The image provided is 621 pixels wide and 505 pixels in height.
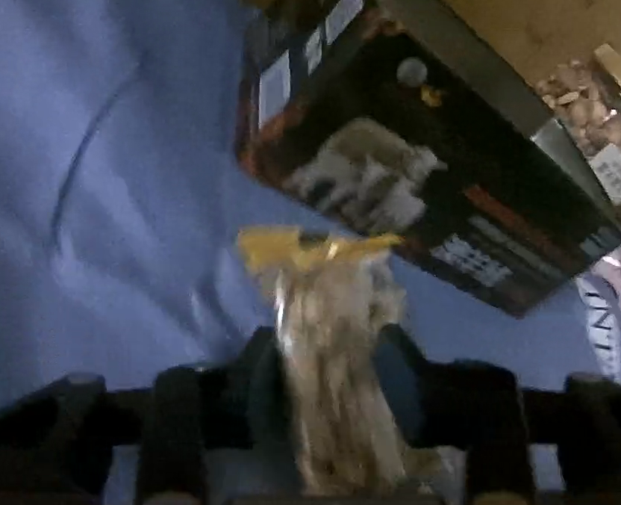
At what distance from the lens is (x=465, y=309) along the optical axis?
272 mm

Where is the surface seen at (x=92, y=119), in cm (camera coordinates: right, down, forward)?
(-6.9, -4.1, 16.2)

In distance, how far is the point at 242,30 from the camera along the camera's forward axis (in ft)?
0.885

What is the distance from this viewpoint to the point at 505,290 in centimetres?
28.7

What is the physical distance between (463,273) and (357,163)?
94 mm

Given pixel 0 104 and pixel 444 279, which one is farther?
pixel 444 279

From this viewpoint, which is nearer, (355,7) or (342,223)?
(355,7)

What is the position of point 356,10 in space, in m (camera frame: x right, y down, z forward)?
(0.016, -0.086, 0.184)

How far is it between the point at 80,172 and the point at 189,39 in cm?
10.6

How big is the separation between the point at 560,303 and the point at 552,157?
0.187m

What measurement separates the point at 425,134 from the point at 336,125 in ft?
0.114

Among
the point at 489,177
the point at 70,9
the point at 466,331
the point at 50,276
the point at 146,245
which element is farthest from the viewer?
the point at 466,331

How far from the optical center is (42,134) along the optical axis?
0.482 feet

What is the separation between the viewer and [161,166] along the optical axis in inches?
6.91

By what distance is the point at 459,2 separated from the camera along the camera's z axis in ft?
1.148

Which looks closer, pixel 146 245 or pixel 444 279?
pixel 146 245

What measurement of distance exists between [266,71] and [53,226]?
5.02 inches

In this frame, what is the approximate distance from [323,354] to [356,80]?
0.096m

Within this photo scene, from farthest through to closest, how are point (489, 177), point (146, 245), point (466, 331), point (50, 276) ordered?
point (466, 331), point (489, 177), point (146, 245), point (50, 276)

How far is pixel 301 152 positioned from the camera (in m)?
0.207

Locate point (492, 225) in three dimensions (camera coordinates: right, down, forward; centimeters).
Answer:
(8.4, -1.2, 24.6)

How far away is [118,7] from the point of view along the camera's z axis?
203 mm

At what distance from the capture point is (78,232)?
14.2 centimetres
